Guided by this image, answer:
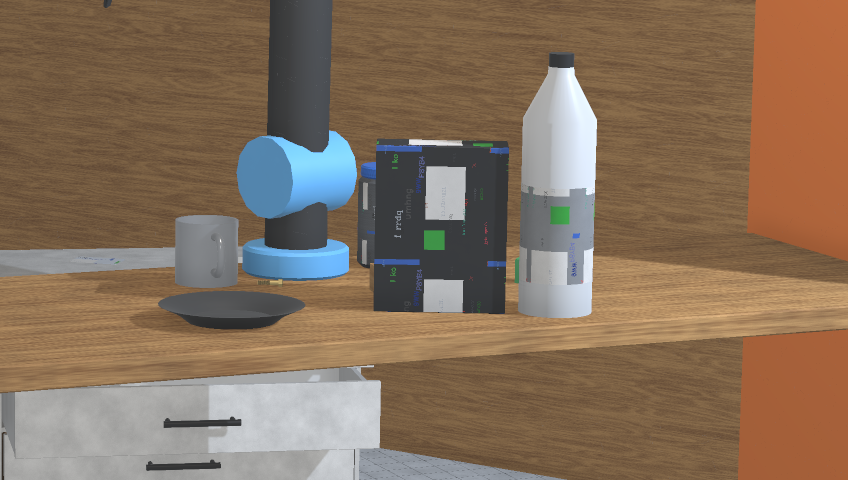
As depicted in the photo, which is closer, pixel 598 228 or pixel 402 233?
pixel 402 233

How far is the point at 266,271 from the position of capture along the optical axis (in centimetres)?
397.2

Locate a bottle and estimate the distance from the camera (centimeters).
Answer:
[557,197], 373.4 centimeters

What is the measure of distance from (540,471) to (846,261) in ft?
8.592

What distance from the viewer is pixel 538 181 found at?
373.8 centimetres

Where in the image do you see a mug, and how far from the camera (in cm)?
[206, 251], 390.0 cm

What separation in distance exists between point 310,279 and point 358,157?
2946 millimetres

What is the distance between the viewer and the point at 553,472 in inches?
265.19

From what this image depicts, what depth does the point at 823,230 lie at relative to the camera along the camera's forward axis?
4247 millimetres

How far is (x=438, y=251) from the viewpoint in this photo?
3.763 m

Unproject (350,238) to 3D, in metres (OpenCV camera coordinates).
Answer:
(-0.161, -0.003, 6.947)

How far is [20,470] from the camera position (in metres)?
5.389

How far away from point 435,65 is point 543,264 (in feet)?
9.998

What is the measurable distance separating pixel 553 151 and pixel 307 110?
0.384 meters

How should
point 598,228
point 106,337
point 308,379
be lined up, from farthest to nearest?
1. point 598,228
2. point 308,379
3. point 106,337

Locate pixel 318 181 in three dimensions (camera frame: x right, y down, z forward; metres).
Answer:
(-0.132, -0.073, 3.968)

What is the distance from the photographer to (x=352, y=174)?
157.87 inches

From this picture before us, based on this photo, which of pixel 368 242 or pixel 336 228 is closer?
pixel 368 242

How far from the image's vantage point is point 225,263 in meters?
3.912
